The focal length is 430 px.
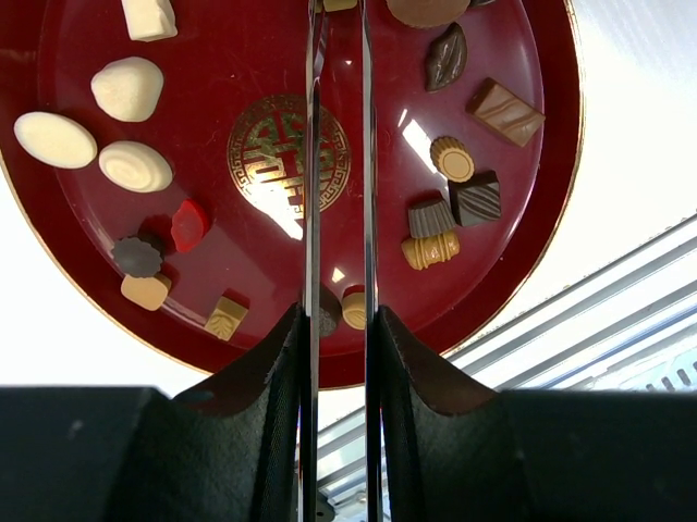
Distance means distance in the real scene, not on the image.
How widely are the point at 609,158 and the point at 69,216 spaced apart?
0.317 meters

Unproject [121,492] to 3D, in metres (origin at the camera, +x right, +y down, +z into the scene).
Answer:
(-0.017, 0.017, 0.031)

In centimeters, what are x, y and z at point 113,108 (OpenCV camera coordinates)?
(-12.0, -7.9, 21.6)

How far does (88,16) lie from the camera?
0.698ft

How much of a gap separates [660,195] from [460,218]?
12.0 centimetres

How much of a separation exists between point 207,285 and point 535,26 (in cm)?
23.5

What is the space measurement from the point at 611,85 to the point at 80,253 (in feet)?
1.040

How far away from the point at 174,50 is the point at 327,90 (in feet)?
0.265

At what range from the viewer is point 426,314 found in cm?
28.2

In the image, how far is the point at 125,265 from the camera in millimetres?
255

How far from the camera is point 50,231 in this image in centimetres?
24.7

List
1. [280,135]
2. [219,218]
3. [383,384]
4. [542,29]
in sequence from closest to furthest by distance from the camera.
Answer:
[383,384] < [542,29] < [280,135] < [219,218]

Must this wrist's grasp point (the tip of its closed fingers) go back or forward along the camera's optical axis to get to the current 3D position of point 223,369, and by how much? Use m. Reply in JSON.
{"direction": "back", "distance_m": 0.060}

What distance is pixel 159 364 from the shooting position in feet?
1.042

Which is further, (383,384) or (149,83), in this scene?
(149,83)

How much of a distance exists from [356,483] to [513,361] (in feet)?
0.572

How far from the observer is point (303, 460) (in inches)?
4.81

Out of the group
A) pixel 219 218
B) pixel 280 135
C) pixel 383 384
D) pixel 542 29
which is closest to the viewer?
pixel 383 384

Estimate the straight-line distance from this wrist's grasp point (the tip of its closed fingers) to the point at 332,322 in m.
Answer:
0.125

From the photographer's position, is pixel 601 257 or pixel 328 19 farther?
pixel 601 257

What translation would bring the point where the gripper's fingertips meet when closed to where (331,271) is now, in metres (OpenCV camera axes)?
(-0.008, -0.013, 0.123)

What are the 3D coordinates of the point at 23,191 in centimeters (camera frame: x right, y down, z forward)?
(-18.0, -4.0, 23.3)

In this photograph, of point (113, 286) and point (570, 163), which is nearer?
point (570, 163)

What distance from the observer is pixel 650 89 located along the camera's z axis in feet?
0.722

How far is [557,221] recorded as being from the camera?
0.226 meters

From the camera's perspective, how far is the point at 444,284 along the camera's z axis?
0.272 metres

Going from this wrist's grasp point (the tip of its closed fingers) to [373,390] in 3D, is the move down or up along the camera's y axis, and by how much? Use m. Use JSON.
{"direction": "down", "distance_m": 0.021}
